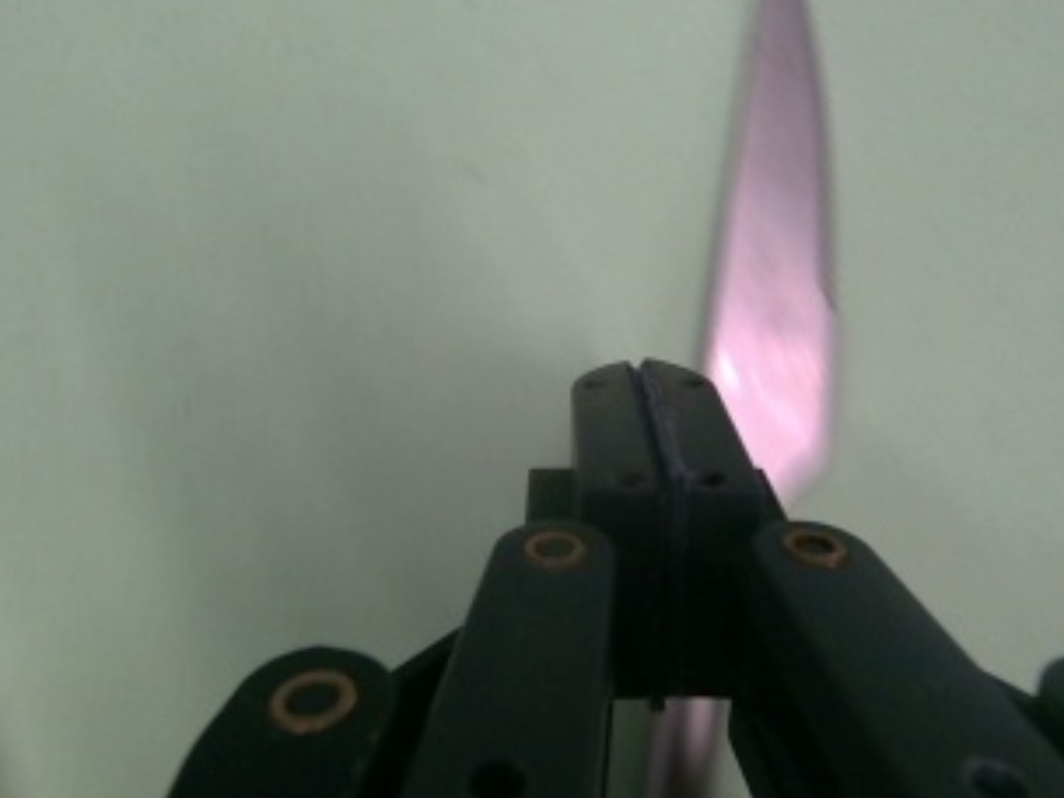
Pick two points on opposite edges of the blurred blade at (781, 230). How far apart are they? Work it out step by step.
Physical size ≈ 1.8 cm
Endpoints: (723, 228), (828, 232)
Apparent size = √((828 - 723)² + (232 - 228)²) = 105 px
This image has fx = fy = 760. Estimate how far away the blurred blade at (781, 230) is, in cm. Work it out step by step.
Depth = focal length × physical size / apparent size = 760 × 1.8 / 105 = 13.0 cm
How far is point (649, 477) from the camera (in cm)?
8.0
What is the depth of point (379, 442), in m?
0.14
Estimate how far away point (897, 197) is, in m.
0.13
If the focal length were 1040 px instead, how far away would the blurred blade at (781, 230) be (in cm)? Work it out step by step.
Depth = focal length × physical size / apparent size = 1040 × 1.8 / 105 = 17.8 cm
